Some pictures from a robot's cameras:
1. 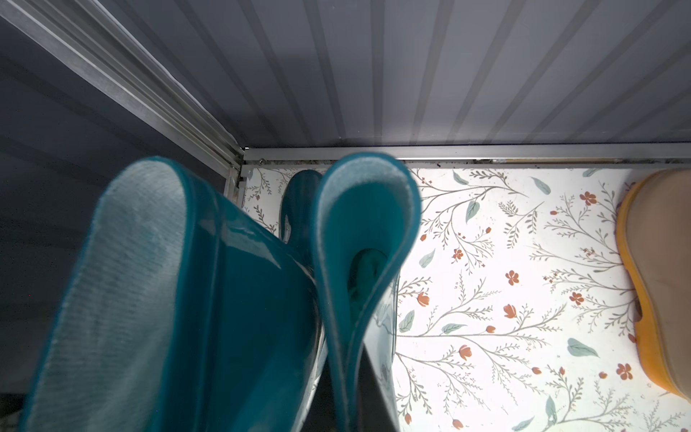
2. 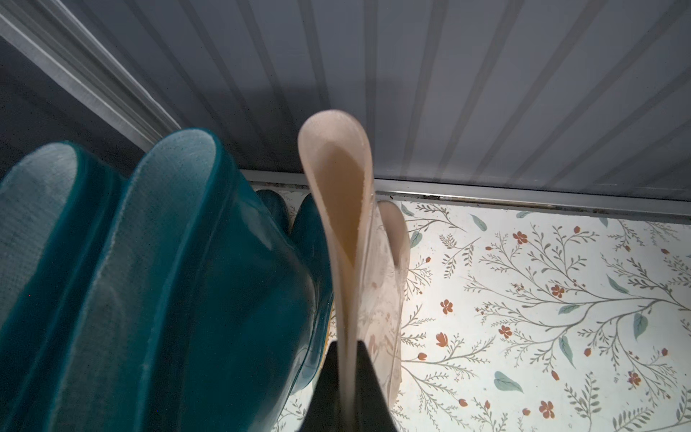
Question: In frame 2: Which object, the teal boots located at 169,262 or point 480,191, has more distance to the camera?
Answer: Point 480,191.

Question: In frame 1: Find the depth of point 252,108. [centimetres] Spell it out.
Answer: Thirty-three centimetres.

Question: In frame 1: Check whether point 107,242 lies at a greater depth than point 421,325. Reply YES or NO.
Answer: NO.

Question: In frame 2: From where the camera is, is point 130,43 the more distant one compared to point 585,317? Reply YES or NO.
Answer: NO.

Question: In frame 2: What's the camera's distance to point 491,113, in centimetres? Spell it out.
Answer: Twenty-eight centimetres.

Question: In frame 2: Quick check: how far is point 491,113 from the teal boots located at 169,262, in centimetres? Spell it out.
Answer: Thirty-two centimetres.

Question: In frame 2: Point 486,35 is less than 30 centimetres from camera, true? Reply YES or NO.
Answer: YES.

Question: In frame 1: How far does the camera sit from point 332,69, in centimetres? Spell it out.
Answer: Twenty-six centimetres.

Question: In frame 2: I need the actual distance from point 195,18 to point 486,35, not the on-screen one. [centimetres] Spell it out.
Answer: Twenty-six centimetres.

